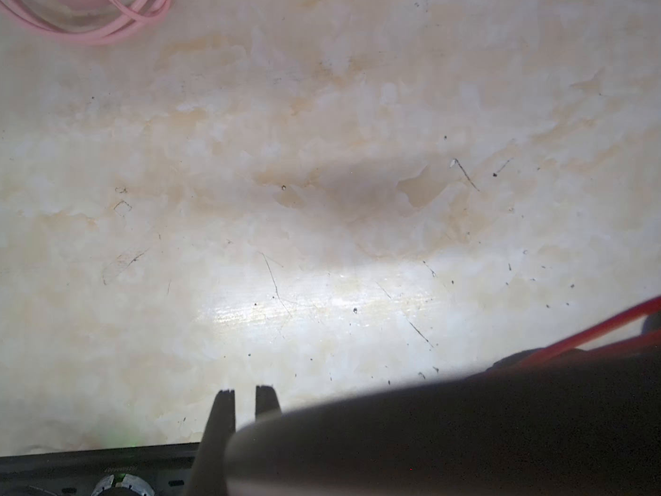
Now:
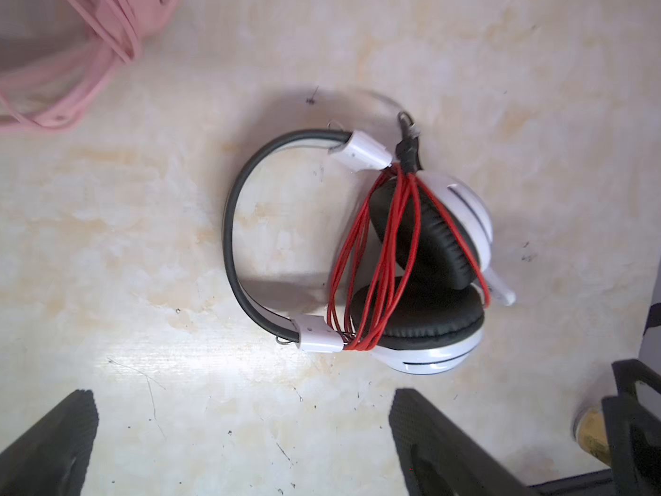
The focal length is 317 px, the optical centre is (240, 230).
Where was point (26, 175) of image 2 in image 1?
[135, 80]
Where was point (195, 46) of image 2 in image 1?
out of view
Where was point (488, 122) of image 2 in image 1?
out of view
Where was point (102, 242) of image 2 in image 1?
[204, 129]
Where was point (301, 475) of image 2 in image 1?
[445, 358]
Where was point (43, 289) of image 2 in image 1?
[164, 181]
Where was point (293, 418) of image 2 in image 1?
[427, 295]
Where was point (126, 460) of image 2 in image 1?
[257, 335]
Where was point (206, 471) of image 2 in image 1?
[336, 349]
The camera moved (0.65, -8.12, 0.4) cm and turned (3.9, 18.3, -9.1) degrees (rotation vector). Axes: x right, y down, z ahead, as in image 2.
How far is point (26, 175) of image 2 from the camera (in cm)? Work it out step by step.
In image 1: (135, 80)
Lens distortion: small, but non-square pixels can throw off triangulation
Estimated depth ≈ 22.9 cm
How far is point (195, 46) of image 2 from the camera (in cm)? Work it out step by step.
In image 1: out of view, so can't triangulate
Estimated depth ≈ 24.9 cm
